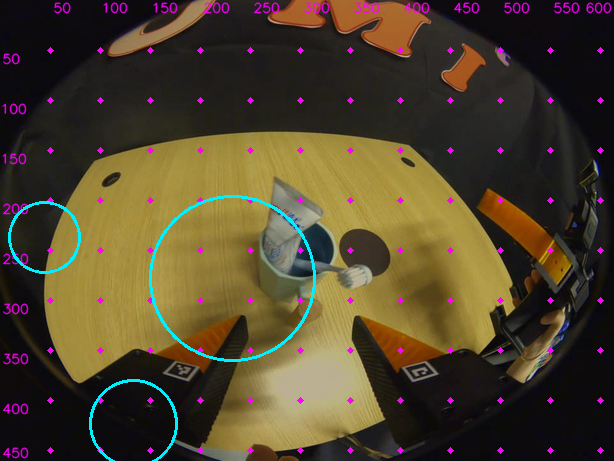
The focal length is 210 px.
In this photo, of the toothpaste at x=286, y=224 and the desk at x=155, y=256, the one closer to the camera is the toothpaste.
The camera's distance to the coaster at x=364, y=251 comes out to 33.8 cm.
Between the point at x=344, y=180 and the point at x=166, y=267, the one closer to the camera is the point at x=166, y=267.
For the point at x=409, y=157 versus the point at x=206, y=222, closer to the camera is the point at x=206, y=222.
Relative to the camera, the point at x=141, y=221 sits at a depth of 28.2 cm.
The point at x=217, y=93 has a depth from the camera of 34.6 cm.
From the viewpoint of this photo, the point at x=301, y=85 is 38.8 cm away.
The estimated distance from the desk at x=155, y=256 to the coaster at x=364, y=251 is 34.4 cm.
